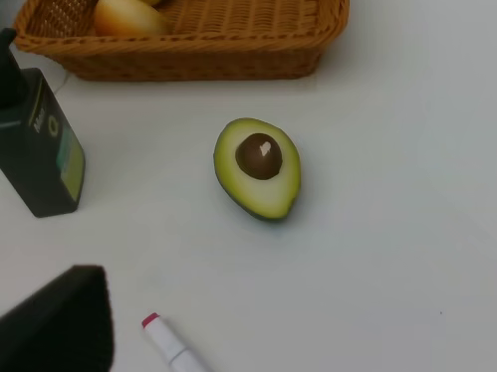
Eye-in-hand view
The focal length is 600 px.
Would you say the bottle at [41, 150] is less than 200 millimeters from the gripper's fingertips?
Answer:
No.
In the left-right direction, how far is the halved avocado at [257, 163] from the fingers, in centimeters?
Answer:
Left 4.7 centimeters.
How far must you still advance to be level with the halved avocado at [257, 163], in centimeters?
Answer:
30.1 centimeters.
